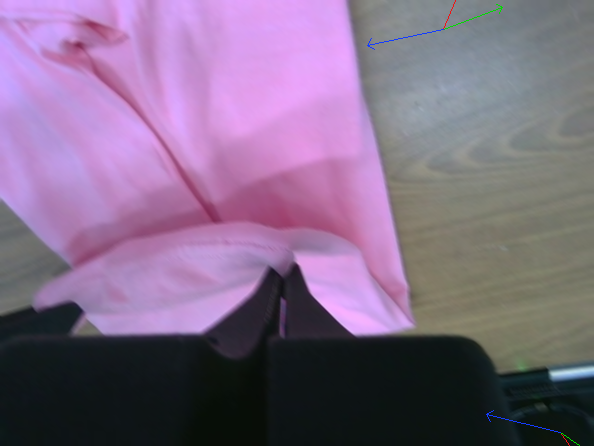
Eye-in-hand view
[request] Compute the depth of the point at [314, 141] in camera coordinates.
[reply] About 19.0 centimetres from the camera.
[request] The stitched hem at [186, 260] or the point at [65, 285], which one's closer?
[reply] Going with the stitched hem at [186, 260].
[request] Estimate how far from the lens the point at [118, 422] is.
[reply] That's 3.0 centimetres.
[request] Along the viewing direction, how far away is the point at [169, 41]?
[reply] Approximately 16.9 centimetres.
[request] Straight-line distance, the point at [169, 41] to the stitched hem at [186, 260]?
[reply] They're about 10.6 centimetres apart.
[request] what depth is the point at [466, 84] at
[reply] That's 17.3 centimetres.
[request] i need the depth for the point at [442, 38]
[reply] 16.3 centimetres from the camera.
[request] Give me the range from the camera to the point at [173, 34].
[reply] It's 16.7 centimetres away.
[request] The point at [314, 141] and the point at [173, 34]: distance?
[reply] approx 8.3 centimetres
